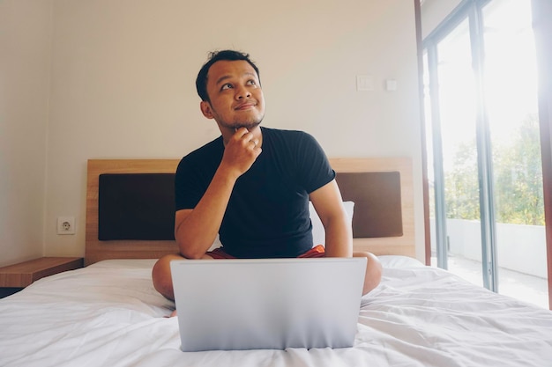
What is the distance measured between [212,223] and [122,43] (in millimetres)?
1692

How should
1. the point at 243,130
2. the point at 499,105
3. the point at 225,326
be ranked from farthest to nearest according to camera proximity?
the point at 499,105 > the point at 243,130 > the point at 225,326

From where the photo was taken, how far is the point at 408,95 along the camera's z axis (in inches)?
86.4

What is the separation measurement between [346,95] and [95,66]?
5.31 ft

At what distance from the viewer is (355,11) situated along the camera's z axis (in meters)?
2.21

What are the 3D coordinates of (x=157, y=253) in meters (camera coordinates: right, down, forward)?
(-0.72, 0.43, 2.04)

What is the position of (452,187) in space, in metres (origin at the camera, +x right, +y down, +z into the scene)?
(1.74, 0.03, 3.32)

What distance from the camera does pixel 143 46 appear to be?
7.09 ft

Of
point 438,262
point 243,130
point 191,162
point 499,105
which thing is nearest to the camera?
point 243,130

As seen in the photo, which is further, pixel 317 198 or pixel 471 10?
pixel 471 10

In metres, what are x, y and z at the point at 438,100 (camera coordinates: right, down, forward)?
(1.72, -0.87, 3.56)

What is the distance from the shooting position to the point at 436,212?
3561 mm

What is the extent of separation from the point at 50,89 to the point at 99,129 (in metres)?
0.40

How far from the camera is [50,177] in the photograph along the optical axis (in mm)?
2107

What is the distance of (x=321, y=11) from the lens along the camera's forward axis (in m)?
2.21

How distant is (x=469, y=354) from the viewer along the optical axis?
635 mm

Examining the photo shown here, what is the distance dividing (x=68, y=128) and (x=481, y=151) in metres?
3.00

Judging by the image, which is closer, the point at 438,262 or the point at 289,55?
the point at 289,55

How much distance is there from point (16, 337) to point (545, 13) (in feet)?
8.70

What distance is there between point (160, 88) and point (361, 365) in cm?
201

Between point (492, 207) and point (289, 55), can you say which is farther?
point (492, 207)

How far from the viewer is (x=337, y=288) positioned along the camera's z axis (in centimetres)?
62

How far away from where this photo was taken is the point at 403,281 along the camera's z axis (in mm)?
1310
